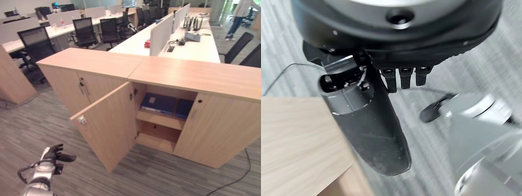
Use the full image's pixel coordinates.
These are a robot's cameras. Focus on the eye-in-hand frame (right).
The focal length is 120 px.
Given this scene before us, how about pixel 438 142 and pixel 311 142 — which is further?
pixel 438 142

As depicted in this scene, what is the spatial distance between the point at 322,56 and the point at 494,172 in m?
0.19

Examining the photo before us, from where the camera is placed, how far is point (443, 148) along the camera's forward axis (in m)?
0.56

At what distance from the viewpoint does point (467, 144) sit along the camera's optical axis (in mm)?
178

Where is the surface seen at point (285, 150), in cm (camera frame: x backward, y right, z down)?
(-37.5, -32.4, 14.6)

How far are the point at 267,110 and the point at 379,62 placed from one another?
1.632ft

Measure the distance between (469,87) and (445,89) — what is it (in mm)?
93

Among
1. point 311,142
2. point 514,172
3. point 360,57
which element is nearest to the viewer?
point 360,57

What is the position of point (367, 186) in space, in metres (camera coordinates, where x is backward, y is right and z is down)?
(-0.620, -0.117, 0.423)

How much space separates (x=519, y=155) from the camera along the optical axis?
12.7 centimetres

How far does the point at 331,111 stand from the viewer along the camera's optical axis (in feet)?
0.24

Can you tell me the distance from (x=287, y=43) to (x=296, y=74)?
201 mm

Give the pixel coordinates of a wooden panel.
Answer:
(297, 139)

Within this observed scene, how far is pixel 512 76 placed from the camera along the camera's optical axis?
0.49 meters

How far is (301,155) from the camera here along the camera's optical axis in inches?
16.04

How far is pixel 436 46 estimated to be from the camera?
0.183ft

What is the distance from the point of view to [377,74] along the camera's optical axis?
78 millimetres

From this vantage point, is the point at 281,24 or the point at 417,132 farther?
the point at 281,24
